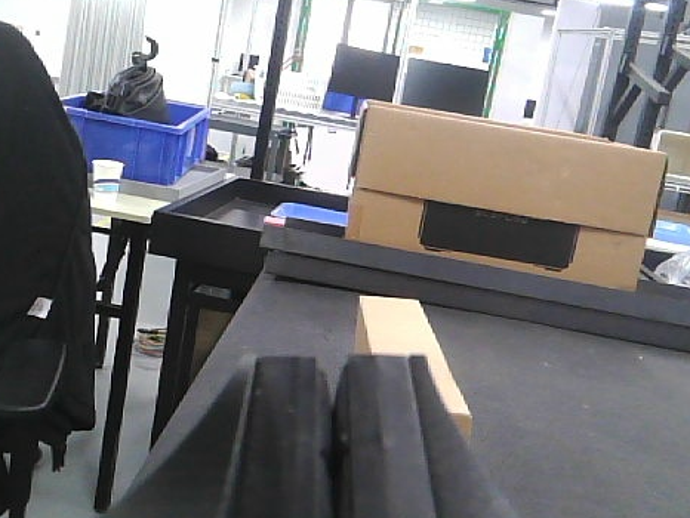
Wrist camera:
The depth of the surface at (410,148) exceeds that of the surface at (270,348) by 0.233 m.
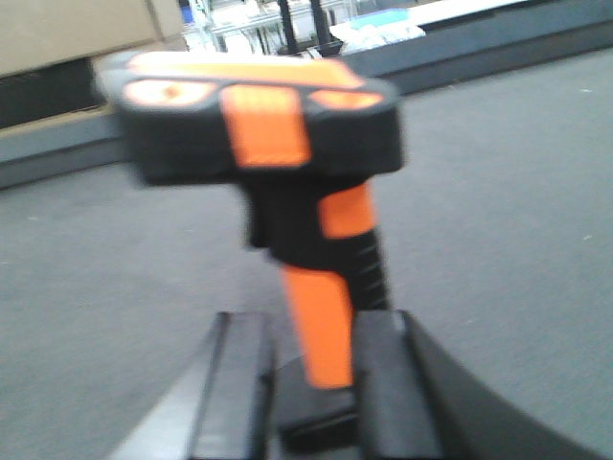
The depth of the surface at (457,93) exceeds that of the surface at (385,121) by 0.540 m.
